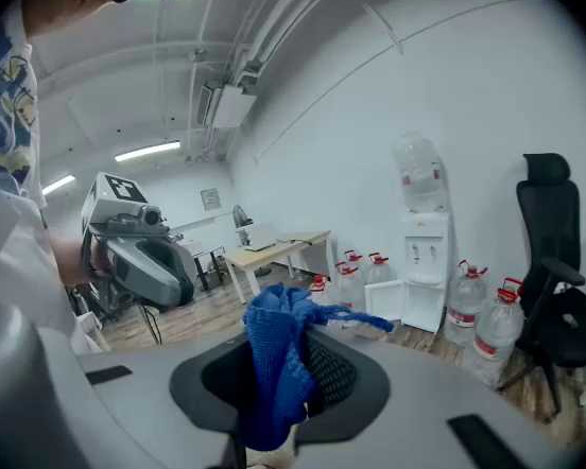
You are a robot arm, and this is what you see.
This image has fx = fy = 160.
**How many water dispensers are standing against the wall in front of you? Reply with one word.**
One

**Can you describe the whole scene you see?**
I'm looking into a white-walled room with a wood-look floor, and a blue knitted cloth is held in the dark gripper in front of me. Against the wall are a light wooden table, a water dispenser and several large clear bottles with red caps, with a black office chair on the right. On the left, a person's hand is holding a grey and white handheld device with a black-and-white marker on it.

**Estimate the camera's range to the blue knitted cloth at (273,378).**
0.2ft

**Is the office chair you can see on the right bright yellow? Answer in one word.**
No

